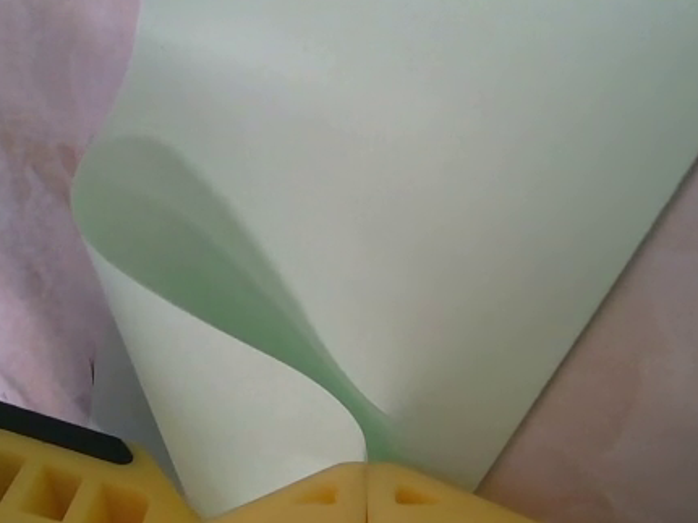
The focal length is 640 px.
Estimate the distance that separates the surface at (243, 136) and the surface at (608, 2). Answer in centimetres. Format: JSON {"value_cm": 6.0}
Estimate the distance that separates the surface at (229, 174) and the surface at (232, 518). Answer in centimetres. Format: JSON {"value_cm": 5.6}
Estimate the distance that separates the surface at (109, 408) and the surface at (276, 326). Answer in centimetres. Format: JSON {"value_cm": 7.7}
